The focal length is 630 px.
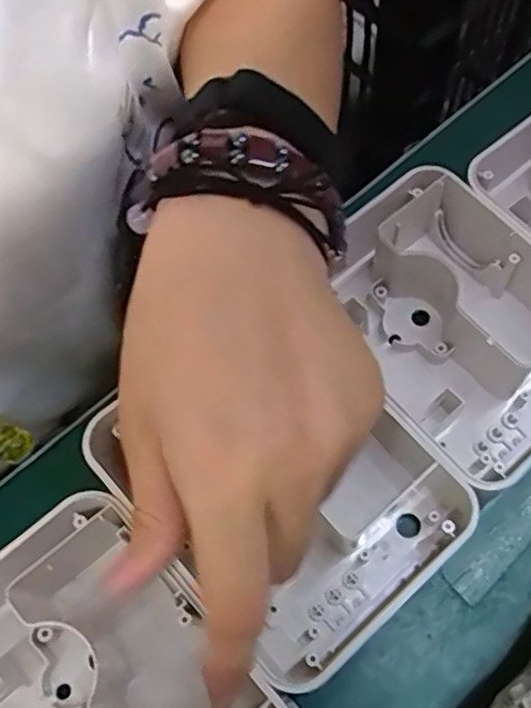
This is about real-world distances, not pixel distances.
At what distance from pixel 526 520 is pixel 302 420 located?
0.139m

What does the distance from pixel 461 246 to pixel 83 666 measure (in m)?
0.243

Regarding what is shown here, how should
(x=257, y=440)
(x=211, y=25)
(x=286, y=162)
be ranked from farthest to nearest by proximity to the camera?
(x=211, y=25)
(x=286, y=162)
(x=257, y=440)

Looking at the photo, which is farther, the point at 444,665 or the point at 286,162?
the point at 444,665

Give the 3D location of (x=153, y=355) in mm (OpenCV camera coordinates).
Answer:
(-30, 1, 179)

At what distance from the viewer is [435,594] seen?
24.3 cm

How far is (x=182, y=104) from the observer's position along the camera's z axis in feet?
0.977

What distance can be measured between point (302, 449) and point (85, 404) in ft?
0.539

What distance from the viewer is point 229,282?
0.179 metres

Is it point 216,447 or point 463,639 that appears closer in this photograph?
point 216,447

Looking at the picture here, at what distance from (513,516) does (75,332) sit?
0.195 m

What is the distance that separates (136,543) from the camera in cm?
19.0

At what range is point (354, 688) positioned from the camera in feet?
0.761

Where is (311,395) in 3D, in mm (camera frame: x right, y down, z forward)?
(13, 12, 173)

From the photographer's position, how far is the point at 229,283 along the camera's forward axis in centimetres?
17.9

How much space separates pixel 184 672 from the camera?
0.236 m

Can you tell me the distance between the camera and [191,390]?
16.8cm

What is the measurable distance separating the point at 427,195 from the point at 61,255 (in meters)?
0.157

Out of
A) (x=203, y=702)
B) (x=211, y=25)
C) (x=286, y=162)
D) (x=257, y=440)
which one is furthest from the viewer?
(x=211, y=25)

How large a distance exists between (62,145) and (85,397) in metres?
0.128

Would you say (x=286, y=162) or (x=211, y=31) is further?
(x=211, y=31)

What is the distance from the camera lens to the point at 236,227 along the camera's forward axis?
7.29 inches

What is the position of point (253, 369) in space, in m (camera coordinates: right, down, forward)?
(-0.002, 0.005, 0.171)
